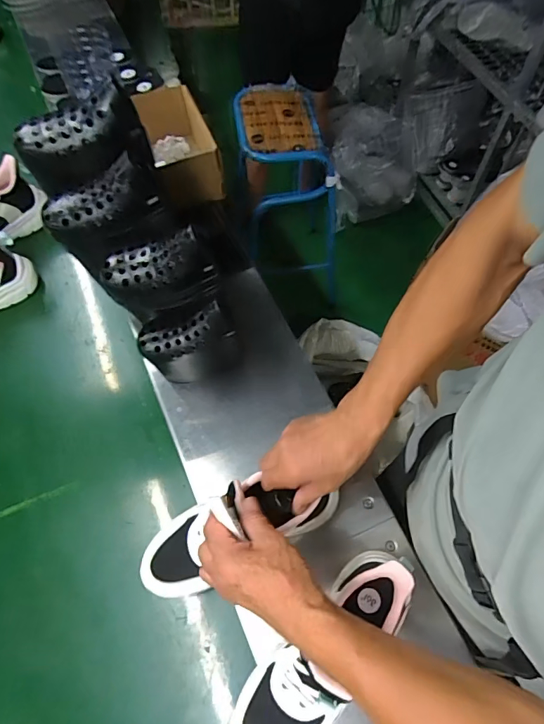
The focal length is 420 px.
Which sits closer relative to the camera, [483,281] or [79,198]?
[483,281]

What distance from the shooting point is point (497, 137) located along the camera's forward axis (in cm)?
133.7

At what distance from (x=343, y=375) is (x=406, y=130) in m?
0.877

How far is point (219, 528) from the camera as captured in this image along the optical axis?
384 mm

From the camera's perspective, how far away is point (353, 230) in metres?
1.749

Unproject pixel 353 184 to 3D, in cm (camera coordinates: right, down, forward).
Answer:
(29.4, -61.3, 154.3)

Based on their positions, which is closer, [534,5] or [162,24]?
[534,5]

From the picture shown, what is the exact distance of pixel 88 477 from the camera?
60.8 cm

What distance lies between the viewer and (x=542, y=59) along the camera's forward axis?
1.133 meters

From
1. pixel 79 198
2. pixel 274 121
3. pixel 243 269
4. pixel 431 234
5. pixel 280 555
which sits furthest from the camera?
pixel 431 234

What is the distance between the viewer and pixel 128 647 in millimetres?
493

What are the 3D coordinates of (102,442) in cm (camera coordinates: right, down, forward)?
(-25.4, 12.7, 63.9)

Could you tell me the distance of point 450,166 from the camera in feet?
4.787

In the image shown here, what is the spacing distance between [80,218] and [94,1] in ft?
3.541

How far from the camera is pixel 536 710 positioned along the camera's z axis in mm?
231

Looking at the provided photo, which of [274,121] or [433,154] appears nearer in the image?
[274,121]

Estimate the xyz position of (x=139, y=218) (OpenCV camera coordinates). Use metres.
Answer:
(-0.161, -0.172, 0.548)

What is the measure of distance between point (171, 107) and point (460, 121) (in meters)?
1.047

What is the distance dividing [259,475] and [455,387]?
25.9 centimetres

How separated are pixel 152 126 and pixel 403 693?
1.016 metres

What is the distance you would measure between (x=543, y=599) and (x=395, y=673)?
111 millimetres

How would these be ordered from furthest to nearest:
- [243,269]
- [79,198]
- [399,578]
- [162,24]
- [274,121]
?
[162,24], [274,121], [243,269], [79,198], [399,578]

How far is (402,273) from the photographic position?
1.865 metres
